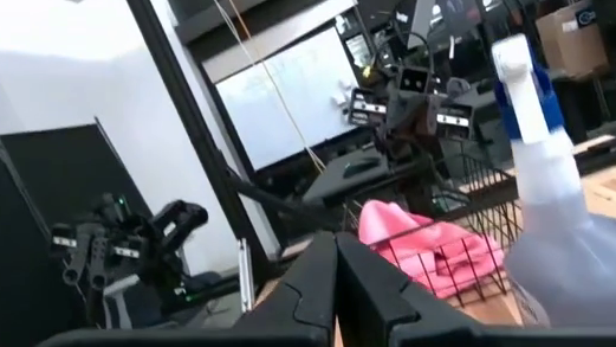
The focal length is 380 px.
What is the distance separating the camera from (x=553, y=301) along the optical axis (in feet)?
0.801

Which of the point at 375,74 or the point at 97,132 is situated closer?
the point at 375,74

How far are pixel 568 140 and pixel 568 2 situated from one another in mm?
2709

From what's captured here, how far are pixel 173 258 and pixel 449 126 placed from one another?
2.184ft

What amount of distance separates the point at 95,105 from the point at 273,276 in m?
2.116

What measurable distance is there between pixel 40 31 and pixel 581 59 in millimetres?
3117

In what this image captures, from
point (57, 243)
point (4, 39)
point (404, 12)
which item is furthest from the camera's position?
point (404, 12)

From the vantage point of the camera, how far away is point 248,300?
73.9 centimetres

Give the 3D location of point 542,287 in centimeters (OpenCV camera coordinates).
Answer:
(15.2, 7.4, 25.1)

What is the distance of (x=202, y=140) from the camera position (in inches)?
29.75

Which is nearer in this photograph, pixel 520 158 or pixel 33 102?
pixel 520 158

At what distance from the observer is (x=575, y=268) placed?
9.61 inches

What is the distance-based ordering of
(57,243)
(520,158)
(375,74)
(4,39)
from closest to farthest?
1. (520,158)
2. (375,74)
3. (57,243)
4. (4,39)

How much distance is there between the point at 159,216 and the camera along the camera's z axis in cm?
91.9

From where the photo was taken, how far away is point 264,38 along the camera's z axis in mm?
3599

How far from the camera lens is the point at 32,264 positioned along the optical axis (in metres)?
1.600

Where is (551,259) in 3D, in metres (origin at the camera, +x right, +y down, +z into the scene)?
(0.160, 0.057, 0.255)

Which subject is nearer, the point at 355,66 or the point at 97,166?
the point at 97,166

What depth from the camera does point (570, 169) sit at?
10.09 inches

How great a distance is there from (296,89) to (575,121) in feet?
7.037

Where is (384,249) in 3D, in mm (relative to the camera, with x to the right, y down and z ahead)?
(101, 101, 512)

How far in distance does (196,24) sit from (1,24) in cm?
172.7

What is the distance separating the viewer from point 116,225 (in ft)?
2.577
